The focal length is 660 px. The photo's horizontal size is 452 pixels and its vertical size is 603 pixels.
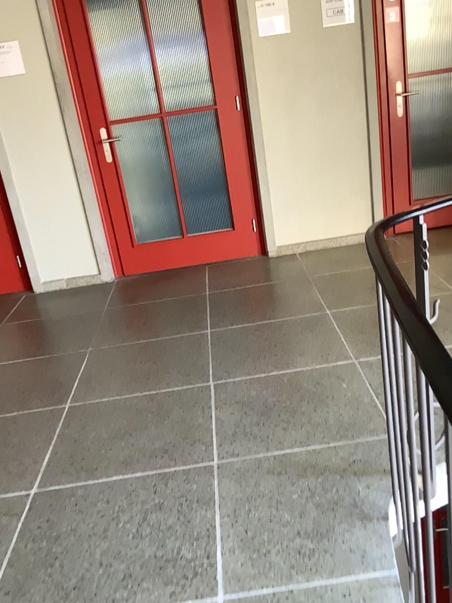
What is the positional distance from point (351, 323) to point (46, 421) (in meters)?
1.64

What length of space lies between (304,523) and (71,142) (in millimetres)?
3458

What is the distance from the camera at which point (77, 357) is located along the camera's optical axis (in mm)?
3644

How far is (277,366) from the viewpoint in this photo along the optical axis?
3156mm

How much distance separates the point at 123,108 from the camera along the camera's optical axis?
469 centimetres

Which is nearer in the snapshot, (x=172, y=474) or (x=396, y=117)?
(x=172, y=474)

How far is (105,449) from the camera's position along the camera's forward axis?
2660 mm

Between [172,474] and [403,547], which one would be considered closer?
[403,547]

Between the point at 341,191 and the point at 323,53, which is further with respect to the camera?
the point at 341,191

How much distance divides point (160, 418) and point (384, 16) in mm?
3185

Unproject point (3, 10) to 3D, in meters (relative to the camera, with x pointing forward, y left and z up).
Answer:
(4.35, 1.43, 1.88)

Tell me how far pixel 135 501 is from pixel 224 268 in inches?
106

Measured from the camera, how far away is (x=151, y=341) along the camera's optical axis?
3.69 meters

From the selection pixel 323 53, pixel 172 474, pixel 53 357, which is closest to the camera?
pixel 172 474

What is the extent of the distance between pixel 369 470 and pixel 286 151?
2955 mm

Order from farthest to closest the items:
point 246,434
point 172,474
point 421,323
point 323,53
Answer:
1. point 323,53
2. point 246,434
3. point 172,474
4. point 421,323

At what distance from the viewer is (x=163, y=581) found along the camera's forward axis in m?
1.90

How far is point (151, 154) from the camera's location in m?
4.80

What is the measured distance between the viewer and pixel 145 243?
16.5 feet

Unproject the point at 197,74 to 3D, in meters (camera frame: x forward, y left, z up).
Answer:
(4.61, 0.20, 1.56)

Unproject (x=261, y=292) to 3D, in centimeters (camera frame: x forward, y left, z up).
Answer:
(418, -23, 6)

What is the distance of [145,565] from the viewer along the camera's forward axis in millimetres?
1972

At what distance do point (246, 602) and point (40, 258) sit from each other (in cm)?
361
